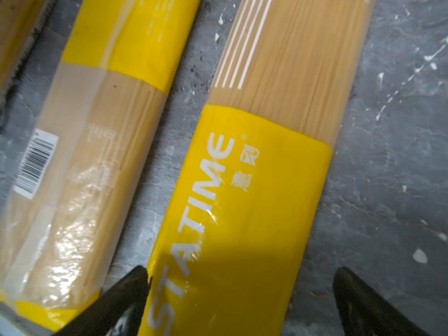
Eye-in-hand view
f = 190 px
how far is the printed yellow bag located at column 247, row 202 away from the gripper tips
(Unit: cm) Roughly 3.3 cm
